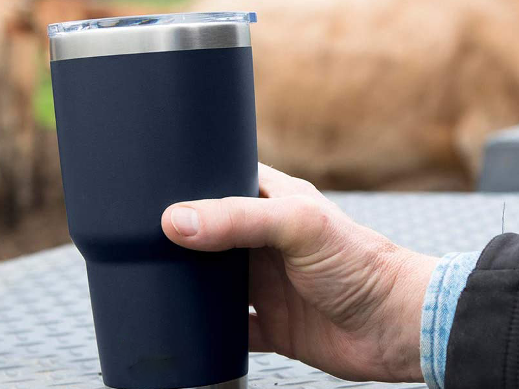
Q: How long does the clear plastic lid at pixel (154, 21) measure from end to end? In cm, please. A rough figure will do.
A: 10
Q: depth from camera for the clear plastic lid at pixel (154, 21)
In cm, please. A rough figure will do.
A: 83
